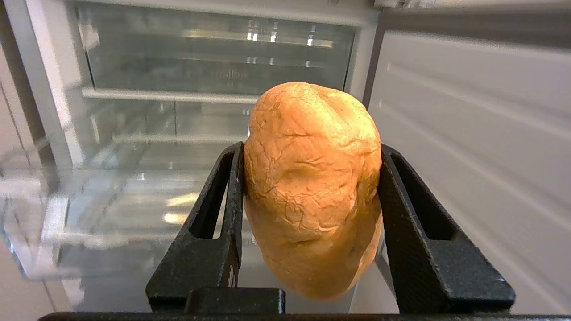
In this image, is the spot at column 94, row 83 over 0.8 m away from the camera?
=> nope
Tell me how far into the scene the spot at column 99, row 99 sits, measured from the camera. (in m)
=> 0.482
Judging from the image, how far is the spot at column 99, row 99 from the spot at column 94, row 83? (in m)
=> 0.028
